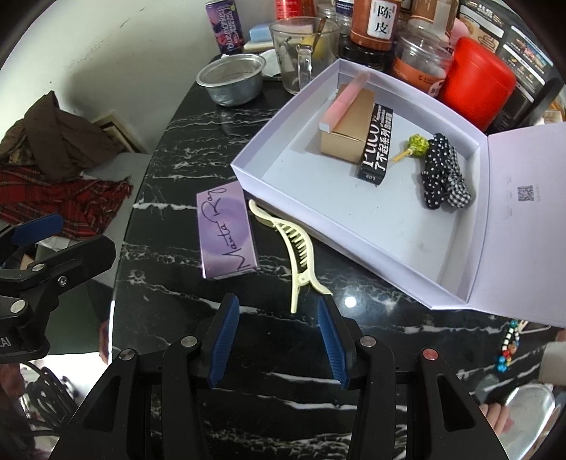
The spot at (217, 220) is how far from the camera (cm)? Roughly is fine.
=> 20 centimeters
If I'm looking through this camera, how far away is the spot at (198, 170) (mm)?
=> 241 millimeters
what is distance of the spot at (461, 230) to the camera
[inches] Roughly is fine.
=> 7 inches
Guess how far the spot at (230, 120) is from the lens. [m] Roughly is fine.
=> 0.26 meters
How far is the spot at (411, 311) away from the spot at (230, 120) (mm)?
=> 313 millimeters
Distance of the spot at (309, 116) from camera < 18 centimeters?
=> No
